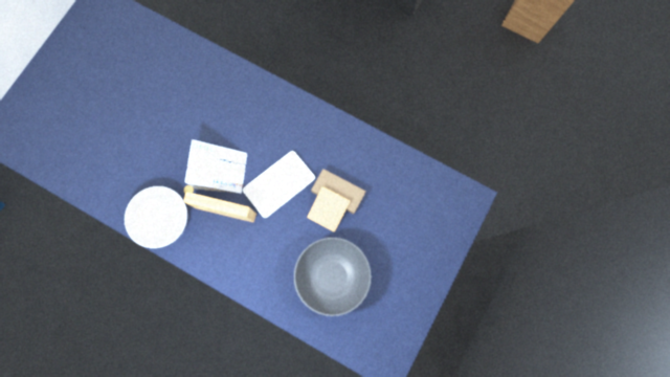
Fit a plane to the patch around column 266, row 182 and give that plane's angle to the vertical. approx. 89 degrees
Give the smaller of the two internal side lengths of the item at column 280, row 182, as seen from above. approx. 9.0 cm
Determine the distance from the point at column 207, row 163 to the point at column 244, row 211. approx. 16.8 cm
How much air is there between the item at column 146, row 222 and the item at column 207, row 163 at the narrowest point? approx. 3.5 cm
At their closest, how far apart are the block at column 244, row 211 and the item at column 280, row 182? approx. 0.9 cm
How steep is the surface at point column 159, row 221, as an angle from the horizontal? approx. 0 degrees
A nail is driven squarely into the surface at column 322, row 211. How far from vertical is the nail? approx. 23 degrees
